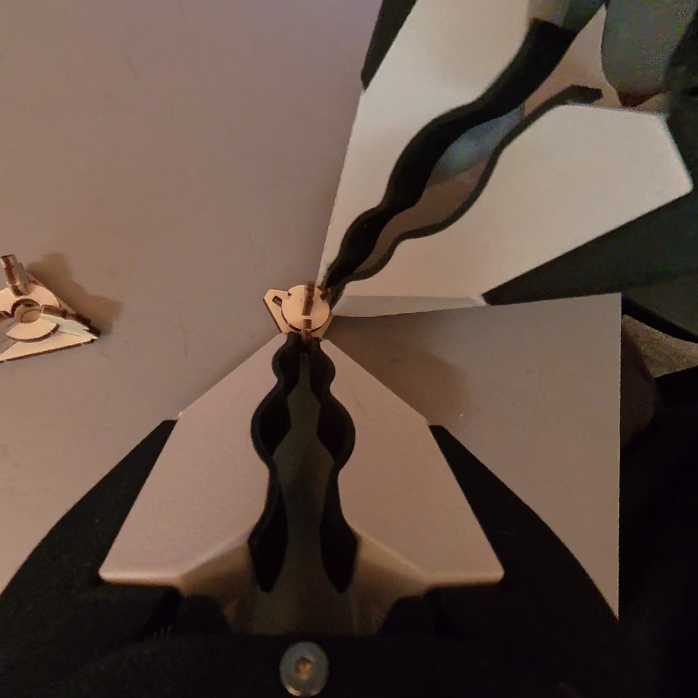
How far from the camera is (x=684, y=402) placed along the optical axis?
277 mm

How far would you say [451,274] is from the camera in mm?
106

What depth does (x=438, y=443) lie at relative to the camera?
0.091 meters

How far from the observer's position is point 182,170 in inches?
6.30

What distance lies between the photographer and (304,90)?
7.82 inches

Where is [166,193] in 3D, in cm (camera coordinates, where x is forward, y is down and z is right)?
(15.4, -5.7, -7.0)

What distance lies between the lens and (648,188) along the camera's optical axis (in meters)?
0.078

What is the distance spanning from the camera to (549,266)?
0.091 metres

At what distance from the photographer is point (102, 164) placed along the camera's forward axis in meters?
0.147

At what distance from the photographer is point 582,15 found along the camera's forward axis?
3.77 inches

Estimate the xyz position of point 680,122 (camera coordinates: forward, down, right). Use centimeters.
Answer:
(7.3, -3.4, 5.1)

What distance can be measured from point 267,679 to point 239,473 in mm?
39

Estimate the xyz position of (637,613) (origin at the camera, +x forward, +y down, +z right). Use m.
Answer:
(0.185, 0.119, 0.127)
